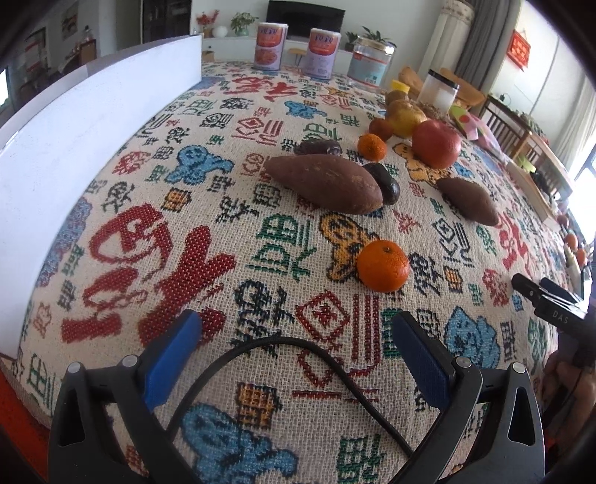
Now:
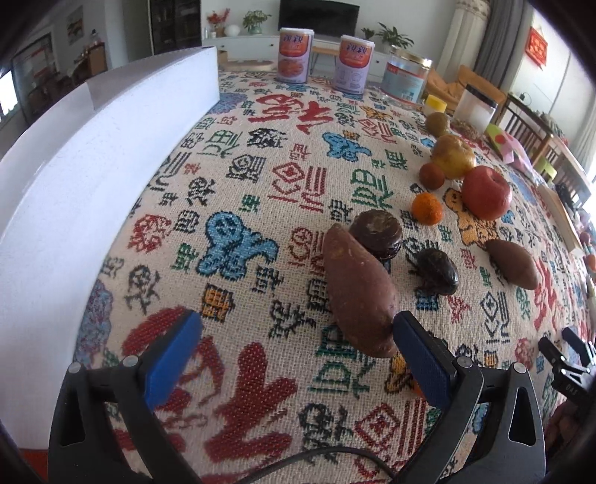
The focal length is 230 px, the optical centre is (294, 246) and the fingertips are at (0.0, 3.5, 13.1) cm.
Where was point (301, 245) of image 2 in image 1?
[253, 164]
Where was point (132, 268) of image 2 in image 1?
[112, 184]
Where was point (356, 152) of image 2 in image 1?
[312, 113]
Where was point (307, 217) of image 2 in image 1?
[261, 148]
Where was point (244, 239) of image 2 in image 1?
[207, 160]
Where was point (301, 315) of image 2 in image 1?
[246, 207]
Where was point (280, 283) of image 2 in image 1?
[231, 185]
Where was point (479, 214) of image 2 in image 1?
[431, 163]
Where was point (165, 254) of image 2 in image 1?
[142, 173]
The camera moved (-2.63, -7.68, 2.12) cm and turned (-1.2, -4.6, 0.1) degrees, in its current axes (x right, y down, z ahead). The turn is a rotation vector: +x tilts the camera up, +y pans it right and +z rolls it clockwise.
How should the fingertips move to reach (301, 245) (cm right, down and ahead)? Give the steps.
In image 1: (253, 164)
Lens distortion: too large to triangulate
Estimated depth ≈ 17.3 cm
Right of the camera = (x - centre x) * depth / focal length = (301 - 294) * 17.3 / 230 = 0.5 cm
Down from the camera = (y - centre y) * depth / focal length = (245 - 246) * 17.3 / 230 = -0.1 cm
From the fingertips = (right, down, depth) - fingertips = (0.5, -0.1, 17.3) - (0.0, 3.5, 13.1) = (0.5, -3.6, 4.2) cm
Would the fingertips close on that exact spot? no
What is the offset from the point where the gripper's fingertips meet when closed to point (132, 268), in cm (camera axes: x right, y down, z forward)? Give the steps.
In image 1: (112, 184)
Lens distortion: too large to triangulate
Estimated depth ≈ 14.8 cm
Right of the camera ≈ -12.8 cm
Down from the camera ≈ 1.7 cm
From the fingertips = (right, down, depth) - fingertips = (-12.8, 1.7, 14.8) - (0.0, 3.5, 13.1) = (-12.8, -1.8, 1.7) cm
Would the fingertips close on that exact spot? no
